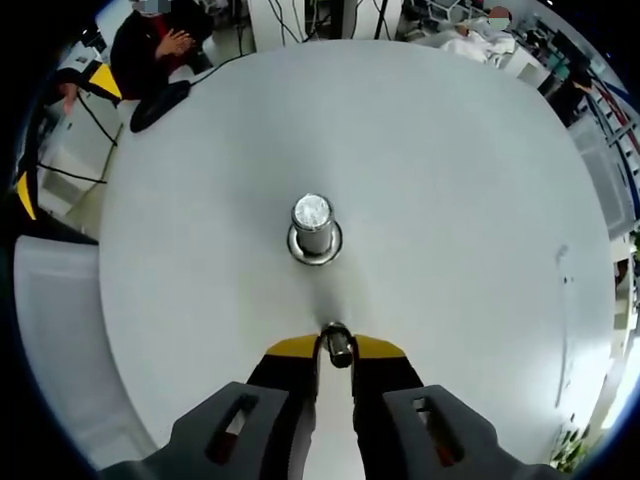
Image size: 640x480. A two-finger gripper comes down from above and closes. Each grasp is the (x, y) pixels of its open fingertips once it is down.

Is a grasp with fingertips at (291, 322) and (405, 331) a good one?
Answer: No

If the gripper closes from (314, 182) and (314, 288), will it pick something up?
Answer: Yes

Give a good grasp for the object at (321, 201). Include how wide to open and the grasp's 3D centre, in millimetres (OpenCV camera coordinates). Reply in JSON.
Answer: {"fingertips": [[313, 184], [316, 286]], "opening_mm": 59, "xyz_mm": [-7, -7, 116]}

